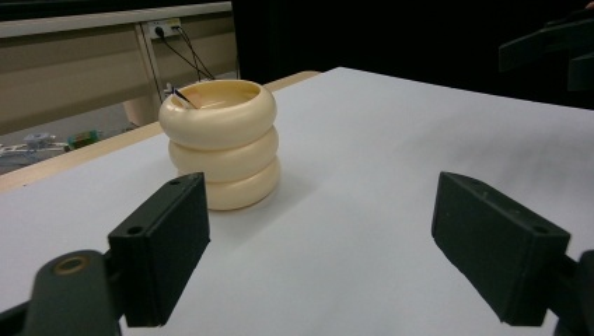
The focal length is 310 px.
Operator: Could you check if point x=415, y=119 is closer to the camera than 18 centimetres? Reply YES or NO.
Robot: NO
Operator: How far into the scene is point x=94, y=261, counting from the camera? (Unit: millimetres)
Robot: That's 61 millimetres.
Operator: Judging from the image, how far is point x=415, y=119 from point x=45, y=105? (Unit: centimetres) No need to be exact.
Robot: Close to 157 centimetres.
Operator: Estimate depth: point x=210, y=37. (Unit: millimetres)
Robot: Estimated at 1716 millimetres.
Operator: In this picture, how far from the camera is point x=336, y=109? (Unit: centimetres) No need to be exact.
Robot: It's roughly 49 centimetres from the lens.
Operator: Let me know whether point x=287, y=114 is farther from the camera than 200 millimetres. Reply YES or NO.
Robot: YES
